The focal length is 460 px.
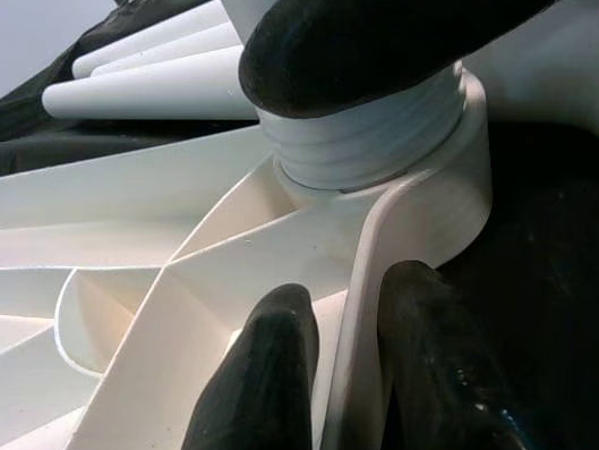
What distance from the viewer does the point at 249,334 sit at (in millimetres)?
74

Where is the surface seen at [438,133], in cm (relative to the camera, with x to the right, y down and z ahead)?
(3.3, -2.1, 10.7)

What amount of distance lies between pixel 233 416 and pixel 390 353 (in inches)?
1.39

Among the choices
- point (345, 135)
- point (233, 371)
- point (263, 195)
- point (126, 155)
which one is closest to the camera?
point (233, 371)

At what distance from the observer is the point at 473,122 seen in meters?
0.111

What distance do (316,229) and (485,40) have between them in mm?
62

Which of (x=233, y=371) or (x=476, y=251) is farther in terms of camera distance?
(x=476, y=251)

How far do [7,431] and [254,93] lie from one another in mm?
145

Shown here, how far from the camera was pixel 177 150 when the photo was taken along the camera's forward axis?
7.52 inches

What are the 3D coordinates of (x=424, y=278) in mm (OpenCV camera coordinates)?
(22, 10, 82)

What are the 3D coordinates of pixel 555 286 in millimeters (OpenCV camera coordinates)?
(62, 15, 109)

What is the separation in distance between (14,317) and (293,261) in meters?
0.156

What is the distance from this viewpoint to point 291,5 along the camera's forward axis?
7.6cm

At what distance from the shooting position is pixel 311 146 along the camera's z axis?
0.112 meters

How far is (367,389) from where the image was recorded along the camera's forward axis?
0.276 ft

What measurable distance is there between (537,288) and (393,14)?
7.7 cm

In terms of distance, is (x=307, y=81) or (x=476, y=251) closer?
(x=307, y=81)

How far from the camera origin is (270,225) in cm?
12.6

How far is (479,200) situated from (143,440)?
0.335ft

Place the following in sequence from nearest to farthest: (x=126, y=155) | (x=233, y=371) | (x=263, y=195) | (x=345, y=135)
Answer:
(x=233, y=371), (x=345, y=135), (x=263, y=195), (x=126, y=155)

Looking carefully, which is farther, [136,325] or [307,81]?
[136,325]

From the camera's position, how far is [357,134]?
10.5cm

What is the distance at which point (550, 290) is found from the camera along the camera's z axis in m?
0.109
